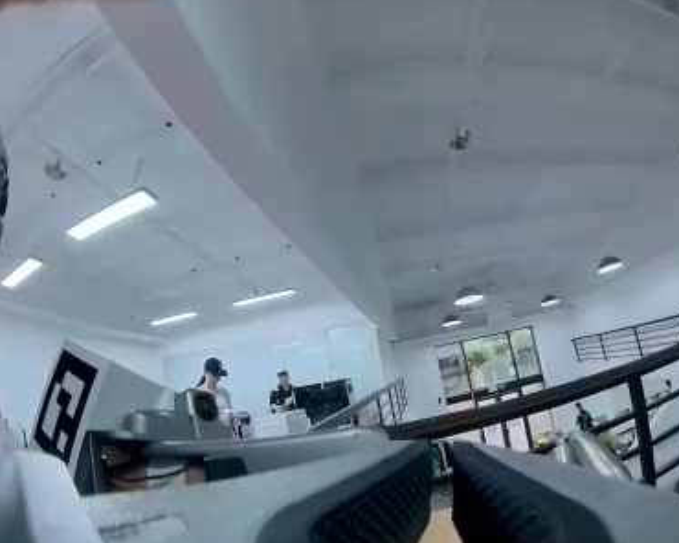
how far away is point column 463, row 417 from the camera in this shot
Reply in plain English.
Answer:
The photo places point column 463, row 417 at a depth of 2.9 ft.
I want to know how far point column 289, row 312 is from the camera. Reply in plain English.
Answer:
Point column 289, row 312 has a depth from the camera of 19.6 ft.
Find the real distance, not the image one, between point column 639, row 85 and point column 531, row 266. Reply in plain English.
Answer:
The direct distance between point column 639, row 85 and point column 531, row 266 works out to 16.3 ft.
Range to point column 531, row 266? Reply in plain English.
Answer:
Point column 531, row 266 is at a depth of 18.9 ft.
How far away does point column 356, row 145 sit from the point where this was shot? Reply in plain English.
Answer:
Point column 356, row 145 appears at a camera distance of 10.1 ft.
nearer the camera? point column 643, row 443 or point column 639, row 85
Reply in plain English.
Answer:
Looking at point column 643, row 443 and point column 639, row 85, the camera sits closer to point column 643, row 443.
